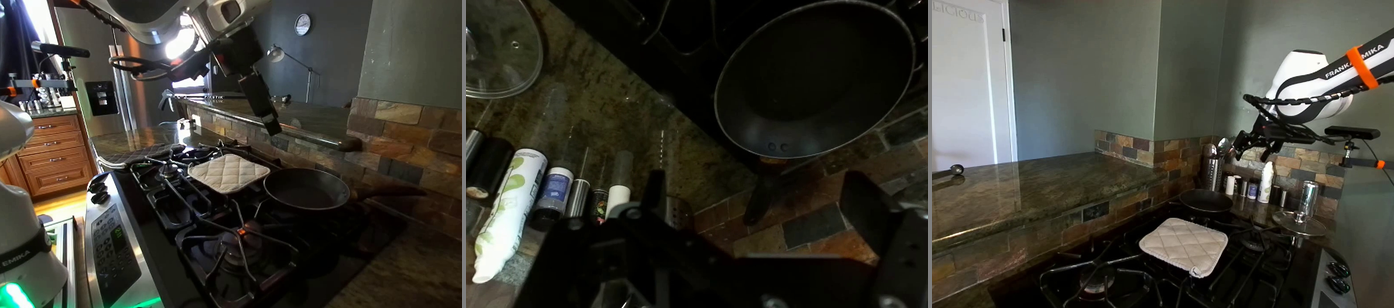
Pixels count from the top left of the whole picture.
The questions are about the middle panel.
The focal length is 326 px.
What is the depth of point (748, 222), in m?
0.598
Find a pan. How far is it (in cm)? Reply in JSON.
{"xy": [815, 77], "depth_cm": 37.6}
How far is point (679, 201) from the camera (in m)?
0.673
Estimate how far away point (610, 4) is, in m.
0.336
